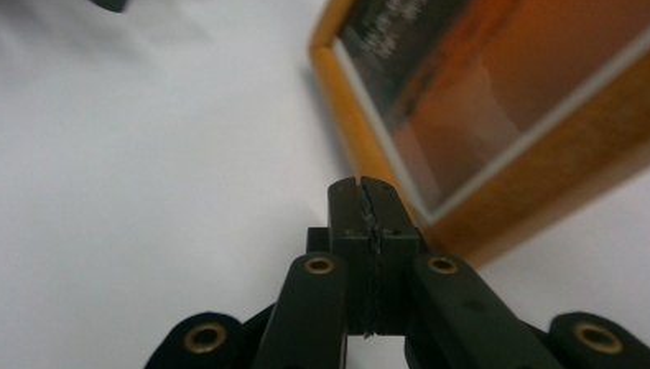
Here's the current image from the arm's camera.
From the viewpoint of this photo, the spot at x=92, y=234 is 12.8 centimeters away.
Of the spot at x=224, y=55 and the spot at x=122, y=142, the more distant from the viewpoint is the spot at x=224, y=55.
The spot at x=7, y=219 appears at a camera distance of 13.0 centimeters.
